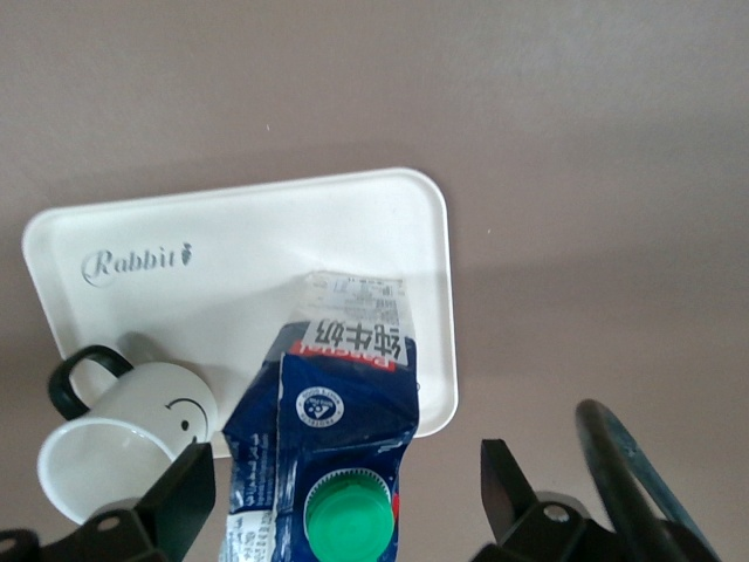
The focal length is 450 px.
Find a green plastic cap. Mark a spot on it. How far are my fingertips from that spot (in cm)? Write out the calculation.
Where the fingertips would meet: pixel (347, 447), depth ≈ 16.4 cm
Green plastic cap: pixel (349, 521), depth ≈ 15.9 cm
Ahead = object depth - fingertip depth = 15.9 - 16.4 = -0.5 cm
Right of the fingertips ≈ 0.1 cm
Down from the fingertips ≈ 2.5 cm
Distance = √(ahead² + right² + down²) = √((-0.5)² + 0.1² + 2.5²) = 2.6 cm
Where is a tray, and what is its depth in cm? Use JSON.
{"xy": [185, 280], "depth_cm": 34.0}
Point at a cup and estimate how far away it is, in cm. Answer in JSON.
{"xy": [102, 459], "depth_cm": 32.4}
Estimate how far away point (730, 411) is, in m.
0.393
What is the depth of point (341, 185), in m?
0.320
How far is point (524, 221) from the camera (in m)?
0.337
